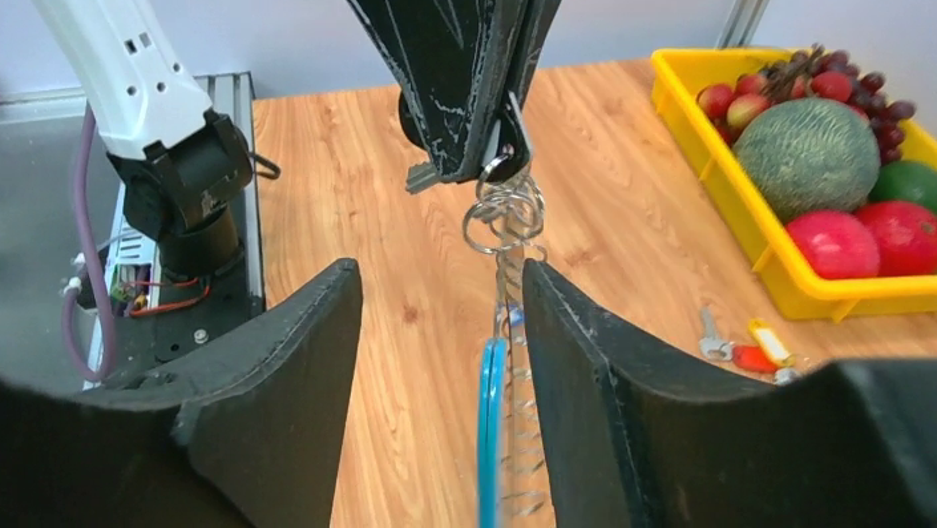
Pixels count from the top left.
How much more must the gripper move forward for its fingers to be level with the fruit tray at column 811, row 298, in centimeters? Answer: 15.7 centimeters
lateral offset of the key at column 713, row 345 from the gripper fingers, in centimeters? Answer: Right: 22.4 centimeters
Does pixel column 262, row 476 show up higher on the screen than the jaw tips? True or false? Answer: False
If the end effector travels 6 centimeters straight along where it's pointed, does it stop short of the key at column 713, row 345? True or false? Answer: True
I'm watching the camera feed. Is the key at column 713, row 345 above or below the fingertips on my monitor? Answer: Below
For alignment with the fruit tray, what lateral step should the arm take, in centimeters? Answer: Right: 30.3 centimeters
